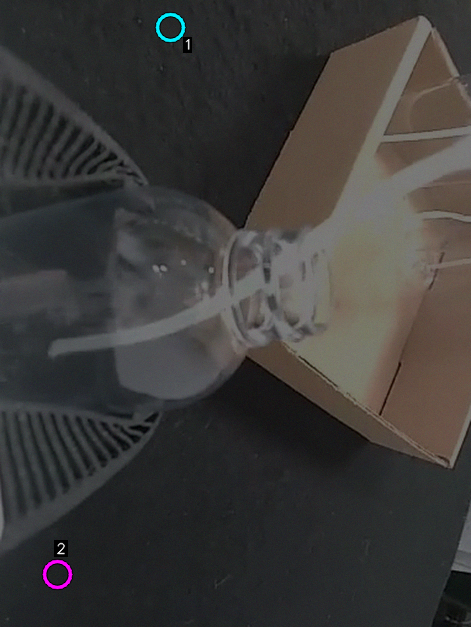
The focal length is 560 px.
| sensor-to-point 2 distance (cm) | 21 |
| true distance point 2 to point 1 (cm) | 21 |
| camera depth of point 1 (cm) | 22 |
